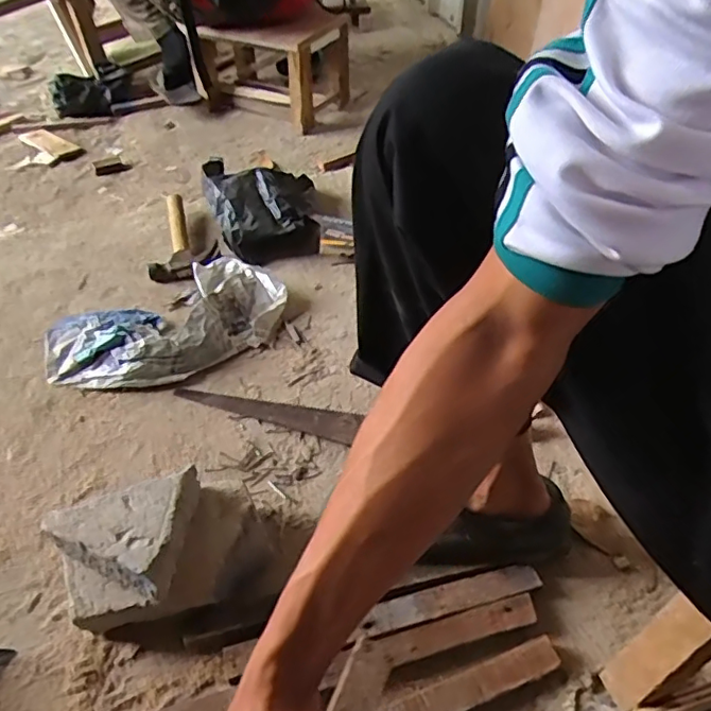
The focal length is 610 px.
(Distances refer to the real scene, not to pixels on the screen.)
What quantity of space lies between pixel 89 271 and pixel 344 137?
0.721 meters

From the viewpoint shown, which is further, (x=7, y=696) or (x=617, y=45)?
(x=7, y=696)

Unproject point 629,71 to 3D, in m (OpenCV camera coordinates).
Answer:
(0.116, -0.120, 0.257)

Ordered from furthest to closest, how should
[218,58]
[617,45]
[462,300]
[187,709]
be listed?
1. [218,58]
2. [187,709]
3. [462,300]
4. [617,45]

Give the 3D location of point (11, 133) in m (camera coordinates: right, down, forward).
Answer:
(-0.821, -0.530, 1.443)

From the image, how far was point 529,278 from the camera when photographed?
304mm

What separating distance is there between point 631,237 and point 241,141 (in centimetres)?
134.3

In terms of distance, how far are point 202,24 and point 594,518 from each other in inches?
54.81

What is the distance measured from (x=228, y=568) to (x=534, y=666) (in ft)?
1.058

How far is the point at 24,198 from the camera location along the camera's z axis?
1.279 metres

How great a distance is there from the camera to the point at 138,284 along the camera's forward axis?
3.411 ft

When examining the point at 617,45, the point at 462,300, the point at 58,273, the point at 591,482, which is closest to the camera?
the point at 617,45

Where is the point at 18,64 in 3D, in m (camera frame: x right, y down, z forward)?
(-0.937, -0.810, 1.683)

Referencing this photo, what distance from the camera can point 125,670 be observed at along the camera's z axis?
2.048 feet

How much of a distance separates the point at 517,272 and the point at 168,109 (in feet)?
4.680

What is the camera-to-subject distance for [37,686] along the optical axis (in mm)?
616

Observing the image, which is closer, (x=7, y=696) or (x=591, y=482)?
(x=7, y=696)

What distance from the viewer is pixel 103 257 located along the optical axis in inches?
42.09

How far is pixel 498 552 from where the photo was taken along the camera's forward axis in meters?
0.658

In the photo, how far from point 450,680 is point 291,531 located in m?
0.239

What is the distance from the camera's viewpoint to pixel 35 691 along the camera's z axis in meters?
0.613

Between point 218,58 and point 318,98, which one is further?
point 218,58

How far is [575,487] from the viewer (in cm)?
75.7
